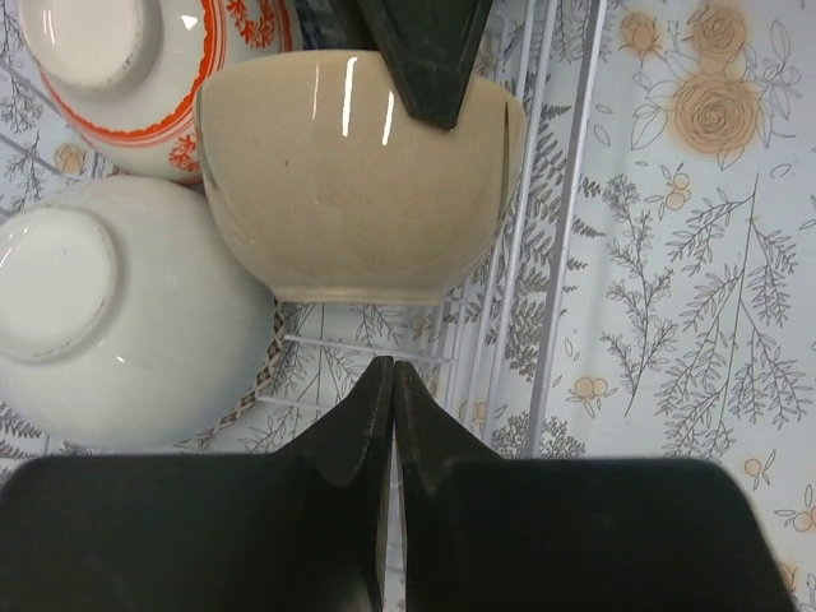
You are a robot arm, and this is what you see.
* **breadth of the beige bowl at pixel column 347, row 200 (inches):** 3.6
